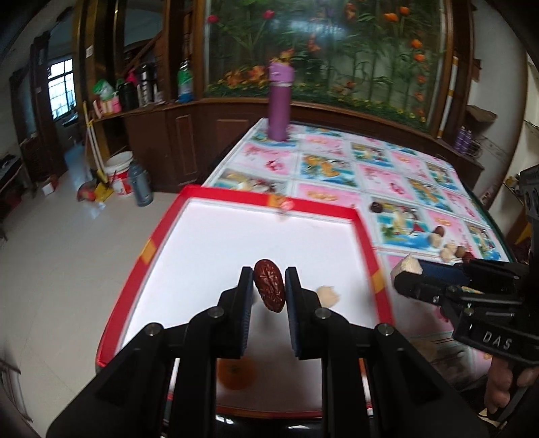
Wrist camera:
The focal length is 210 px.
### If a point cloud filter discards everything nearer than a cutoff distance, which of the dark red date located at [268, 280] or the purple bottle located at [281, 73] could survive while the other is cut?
the purple bottle

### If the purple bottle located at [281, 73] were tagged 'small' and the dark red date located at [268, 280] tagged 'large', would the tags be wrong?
yes

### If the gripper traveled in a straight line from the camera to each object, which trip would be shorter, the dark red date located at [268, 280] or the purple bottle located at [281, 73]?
the dark red date

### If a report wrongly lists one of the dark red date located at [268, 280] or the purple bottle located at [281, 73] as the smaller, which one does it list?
the purple bottle

